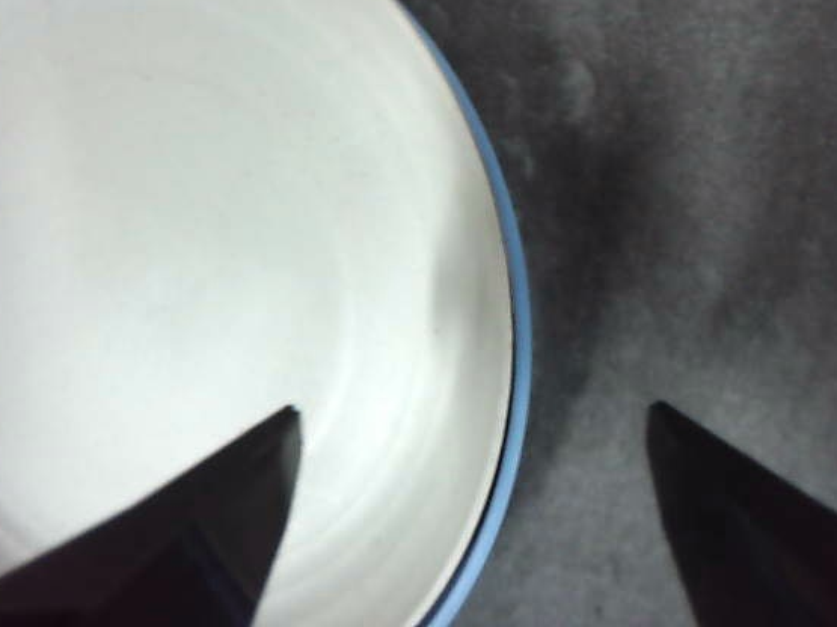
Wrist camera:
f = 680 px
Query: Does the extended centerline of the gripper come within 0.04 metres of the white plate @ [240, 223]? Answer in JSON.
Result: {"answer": false}
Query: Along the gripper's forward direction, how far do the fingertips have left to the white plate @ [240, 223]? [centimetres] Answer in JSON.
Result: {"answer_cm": 6.6}
